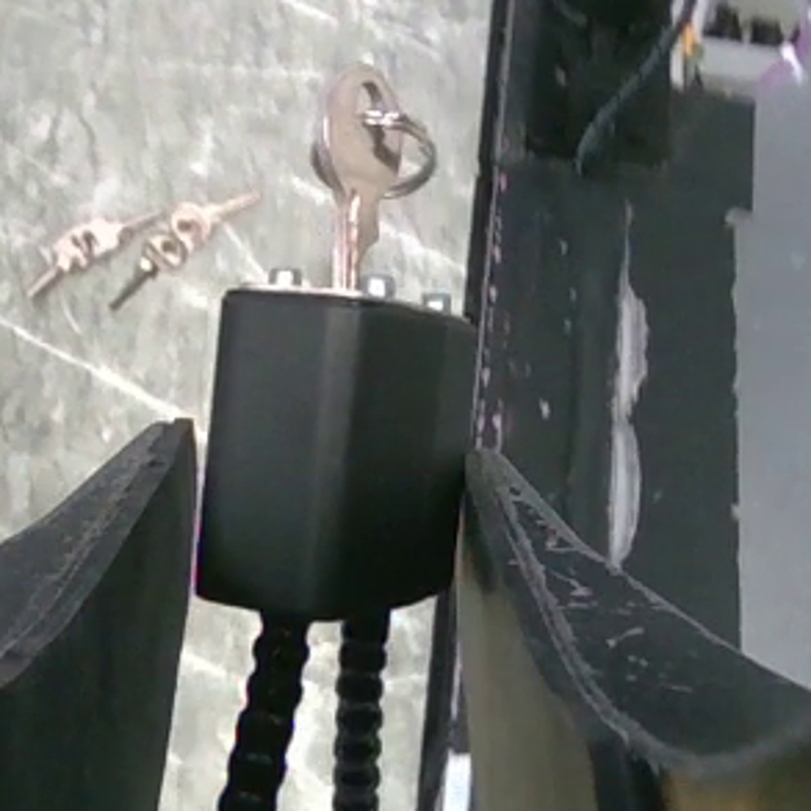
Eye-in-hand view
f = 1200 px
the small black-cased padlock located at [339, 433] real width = 0.026 meters
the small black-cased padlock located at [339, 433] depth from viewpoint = 0.116 meters
